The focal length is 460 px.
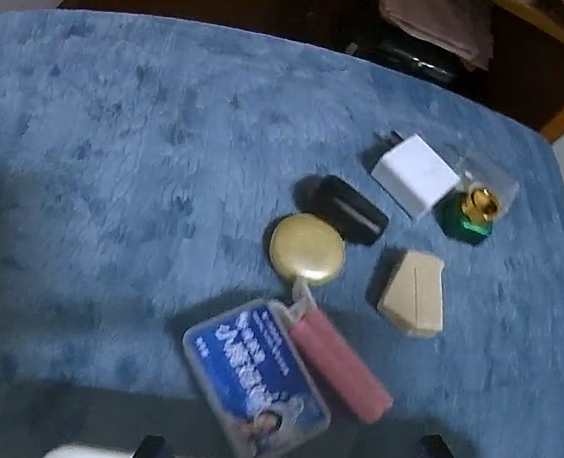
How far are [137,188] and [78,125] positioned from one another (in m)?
0.081

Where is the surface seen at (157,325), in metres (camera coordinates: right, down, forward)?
(-0.078, 0.058, 0.271)

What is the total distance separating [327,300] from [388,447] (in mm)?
107

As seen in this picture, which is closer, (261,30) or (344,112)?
(344,112)

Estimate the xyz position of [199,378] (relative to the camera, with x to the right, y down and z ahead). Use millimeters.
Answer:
(-46, 82, 240)

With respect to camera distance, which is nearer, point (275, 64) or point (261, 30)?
point (275, 64)

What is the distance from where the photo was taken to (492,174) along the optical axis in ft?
1.330

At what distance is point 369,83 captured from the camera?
420mm

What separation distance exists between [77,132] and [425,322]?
29.2 cm

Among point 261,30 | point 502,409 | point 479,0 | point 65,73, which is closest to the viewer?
point 502,409

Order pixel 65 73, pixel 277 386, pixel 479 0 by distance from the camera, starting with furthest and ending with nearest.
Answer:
pixel 479 0
pixel 65 73
pixel 277 386

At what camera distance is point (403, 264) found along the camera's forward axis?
1.015ft

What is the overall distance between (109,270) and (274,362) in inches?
4.89

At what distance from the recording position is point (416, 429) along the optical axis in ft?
0.904

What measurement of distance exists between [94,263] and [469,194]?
0.911 ft

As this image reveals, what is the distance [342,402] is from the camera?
0.274 meters

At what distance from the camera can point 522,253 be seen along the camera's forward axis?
371 millimetres

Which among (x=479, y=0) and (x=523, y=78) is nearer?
(x=523, y=78)

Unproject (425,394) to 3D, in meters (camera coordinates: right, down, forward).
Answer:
(0.101, 0.112, 0.289)

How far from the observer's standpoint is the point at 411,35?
88.3 centimetres

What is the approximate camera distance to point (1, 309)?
0.252 metres

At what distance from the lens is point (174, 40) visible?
0.395m

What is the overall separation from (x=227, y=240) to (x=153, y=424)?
13.0 centimetres
